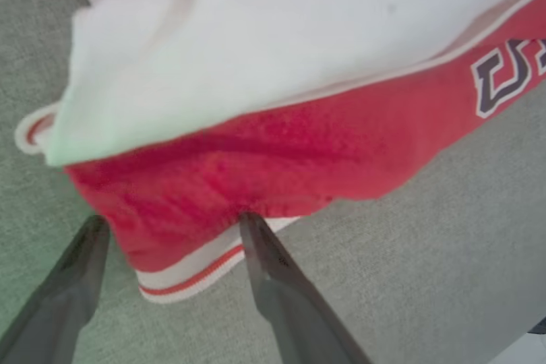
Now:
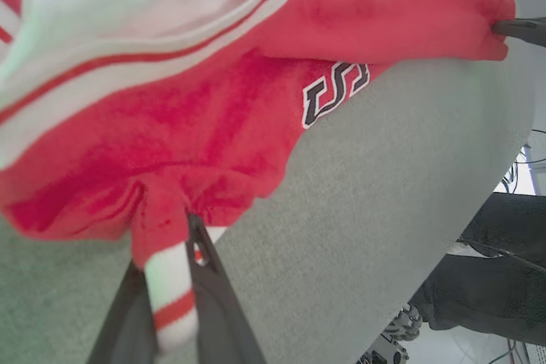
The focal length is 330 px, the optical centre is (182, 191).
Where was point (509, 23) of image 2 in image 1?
out of view
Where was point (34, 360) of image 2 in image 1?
out of view
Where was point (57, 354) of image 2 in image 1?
out of view
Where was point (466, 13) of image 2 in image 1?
out of view
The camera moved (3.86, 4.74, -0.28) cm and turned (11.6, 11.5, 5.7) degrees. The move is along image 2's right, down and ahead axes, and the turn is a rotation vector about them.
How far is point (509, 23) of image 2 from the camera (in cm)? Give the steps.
Same point in image 1: out of view, so can't triangulate
Depth by eye ≈ 26.4 cm
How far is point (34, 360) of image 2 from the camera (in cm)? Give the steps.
Same point in image 1: out of view, so can't triangulate
Depth by eye ≈ 12.4 cm
